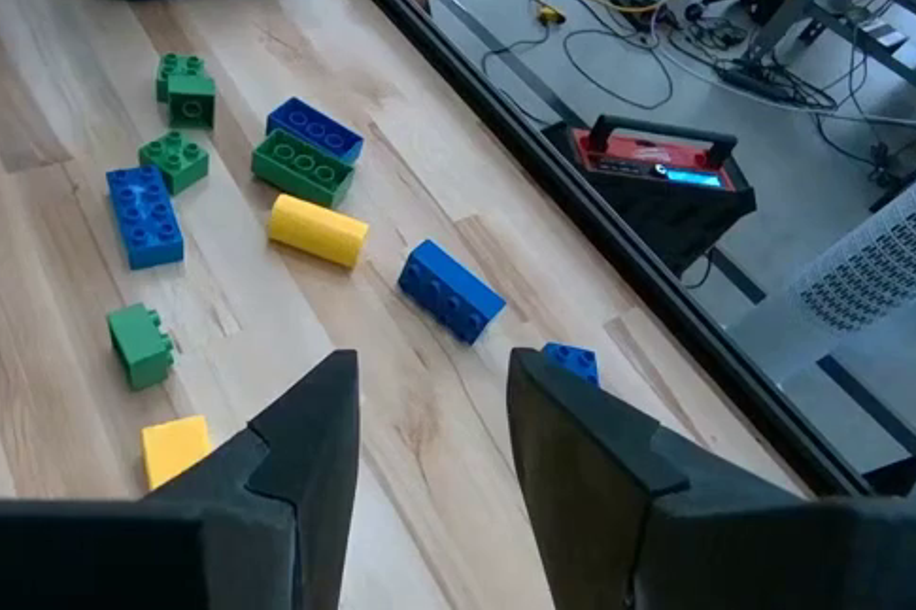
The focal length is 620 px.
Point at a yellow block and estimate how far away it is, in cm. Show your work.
Pixel: (314, 229)
Endpoints: (272, 214), (361, 247)
Size in the image = sqrt((361 - 272)^2 + (247 - 214)^2) = 95 px
Real size: about 5.9 cm
Distance from the camera = focal length * real size / size in the image = 620 * 5.9 / 95 = 38.5 cm
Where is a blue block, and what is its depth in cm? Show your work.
Pixel: (441, 286)
Endpoints: (409, 258), (486, 323)
Size in the image = sqrt((486 - 409)^2 + (323 - 258)^2) = 101 px
Real size: about 6.1 cm
Distance from the camera = focal length * real size / size in the image = 620 * 6.1 / 101 = 37.4 cm
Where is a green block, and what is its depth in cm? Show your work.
Pixel: (293, 165)
Endpoints: (258, 147), (345, 193)
Size in the image = sqrt((345 - 258)^2 + (193 - 147)^2) = 98 px
Real size: about 7.0 cm
Distance from the camera = focal length * real size / size in the image = 620 * 7.0 / 98 = 44.3 cm
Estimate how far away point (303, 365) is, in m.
0.354
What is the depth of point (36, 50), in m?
0.459
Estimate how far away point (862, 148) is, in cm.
262.0
